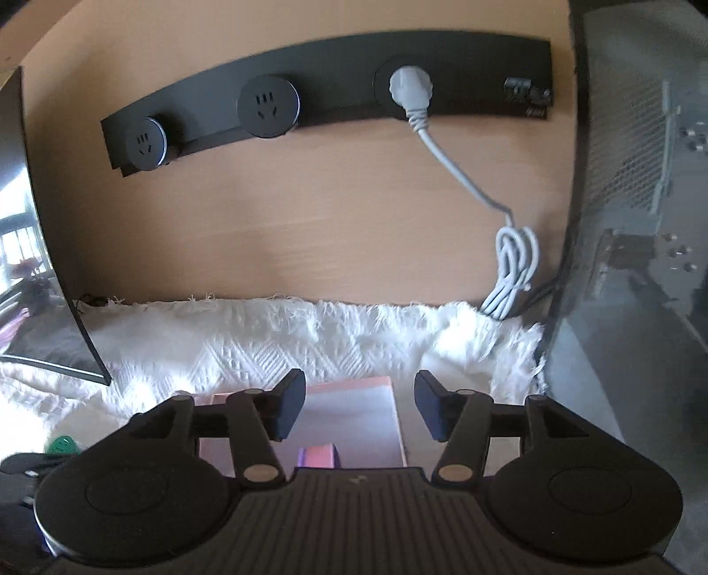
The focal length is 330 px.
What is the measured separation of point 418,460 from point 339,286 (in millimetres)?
216

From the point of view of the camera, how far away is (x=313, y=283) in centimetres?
39.4

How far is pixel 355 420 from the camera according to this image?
350 mm

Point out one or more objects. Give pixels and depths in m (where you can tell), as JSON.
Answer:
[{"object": "white cable", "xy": [508, 261]}, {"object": "power strip", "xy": [331, 106], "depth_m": 0.259}, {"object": "box", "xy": [354, 425], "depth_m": 0.345}]

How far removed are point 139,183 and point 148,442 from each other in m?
0.396

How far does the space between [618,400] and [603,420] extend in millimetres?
25

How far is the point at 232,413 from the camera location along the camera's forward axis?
0.255 ft

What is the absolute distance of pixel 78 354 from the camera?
306mm

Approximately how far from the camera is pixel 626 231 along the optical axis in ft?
0.561

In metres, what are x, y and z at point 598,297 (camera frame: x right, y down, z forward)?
(0.197, 0.001, 0.220)

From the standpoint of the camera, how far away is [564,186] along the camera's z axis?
0.290m

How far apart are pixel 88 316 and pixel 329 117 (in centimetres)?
47.0

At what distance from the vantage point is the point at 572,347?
25.7cm

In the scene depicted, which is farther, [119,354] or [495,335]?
[119,354]

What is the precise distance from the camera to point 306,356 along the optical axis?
383 millimetres

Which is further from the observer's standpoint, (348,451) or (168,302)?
(168,302)

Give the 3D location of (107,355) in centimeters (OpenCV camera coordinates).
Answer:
(-39.9, 9.4, 40.6)

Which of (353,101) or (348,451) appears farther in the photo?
(348,451)
